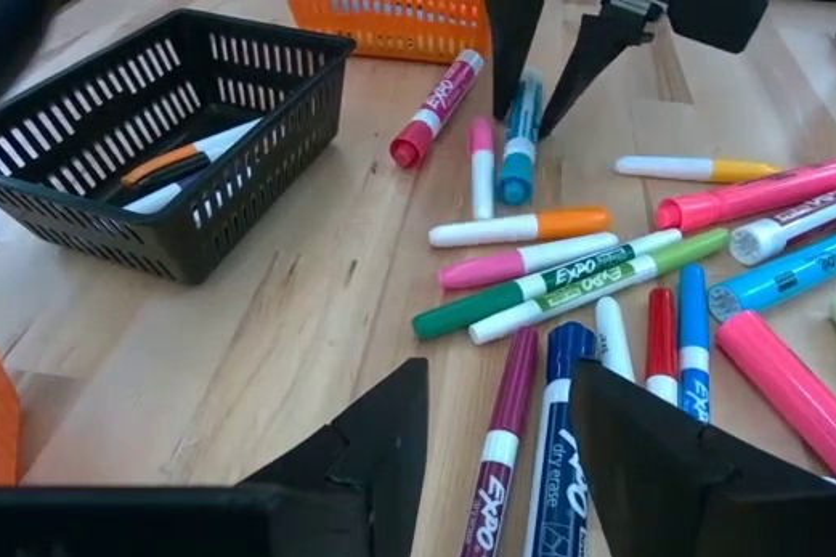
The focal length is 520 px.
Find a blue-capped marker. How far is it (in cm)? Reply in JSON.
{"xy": [796, 272], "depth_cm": 21.9}
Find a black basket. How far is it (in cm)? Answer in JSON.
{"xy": [207, 71], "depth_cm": 30.1}
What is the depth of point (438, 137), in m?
0.30
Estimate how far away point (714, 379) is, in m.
0.20
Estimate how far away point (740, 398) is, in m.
0.20
